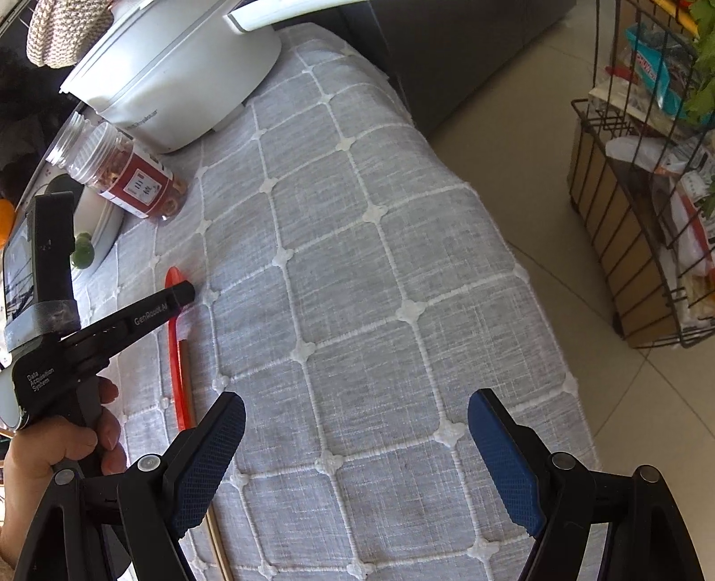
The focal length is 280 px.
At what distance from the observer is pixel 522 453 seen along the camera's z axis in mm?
71

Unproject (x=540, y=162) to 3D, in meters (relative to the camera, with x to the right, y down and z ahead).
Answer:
(0.326, -0.246, 0.477)

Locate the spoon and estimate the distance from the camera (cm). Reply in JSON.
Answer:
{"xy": [175, 357], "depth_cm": 22.3}

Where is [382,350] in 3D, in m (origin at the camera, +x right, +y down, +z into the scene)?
(0.014, 0.029, 0.183)

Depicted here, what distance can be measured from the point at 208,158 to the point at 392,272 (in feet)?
0.797

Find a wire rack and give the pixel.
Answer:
(647, 201)

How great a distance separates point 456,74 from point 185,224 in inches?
19.66

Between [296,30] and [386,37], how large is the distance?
123 millimetres

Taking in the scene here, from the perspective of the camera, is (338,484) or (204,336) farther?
(204,336)

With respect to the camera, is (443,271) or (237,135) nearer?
(443,271)

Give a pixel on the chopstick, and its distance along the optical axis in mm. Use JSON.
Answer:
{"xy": [186, 379], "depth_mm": 223}

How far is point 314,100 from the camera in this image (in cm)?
26.5

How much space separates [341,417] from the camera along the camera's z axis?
180mm

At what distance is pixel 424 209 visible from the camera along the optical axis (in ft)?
0.651

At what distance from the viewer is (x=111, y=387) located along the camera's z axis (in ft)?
0.498

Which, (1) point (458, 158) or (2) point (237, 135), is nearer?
(2) point (237, 135)

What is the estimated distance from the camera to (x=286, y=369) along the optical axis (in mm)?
201

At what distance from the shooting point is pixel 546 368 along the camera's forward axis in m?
0.148

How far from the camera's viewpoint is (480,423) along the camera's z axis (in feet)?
0.323

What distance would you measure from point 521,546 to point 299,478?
0.452ft
